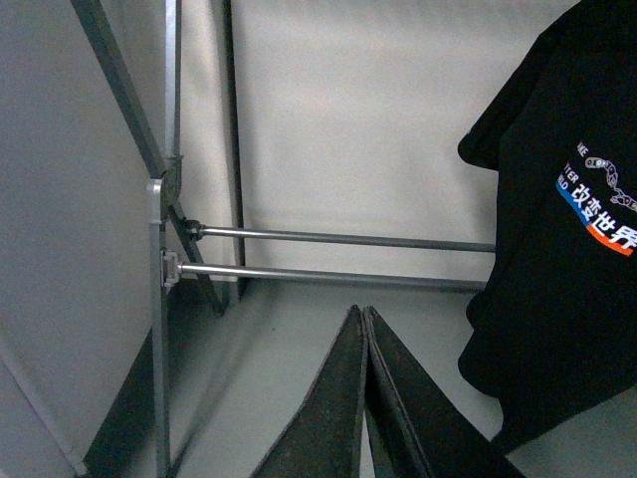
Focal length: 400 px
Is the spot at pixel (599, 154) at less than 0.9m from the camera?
yes

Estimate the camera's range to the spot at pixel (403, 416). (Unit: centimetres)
6.7cm

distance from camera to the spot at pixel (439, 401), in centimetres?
7.0cm

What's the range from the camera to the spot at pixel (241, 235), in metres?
1.155m

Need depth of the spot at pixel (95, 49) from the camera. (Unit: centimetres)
57.1cm

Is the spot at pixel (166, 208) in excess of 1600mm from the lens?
no

